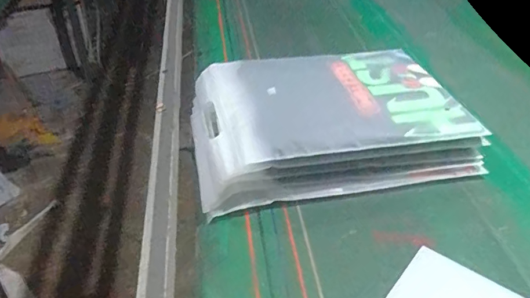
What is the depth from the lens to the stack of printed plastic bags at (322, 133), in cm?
66.1
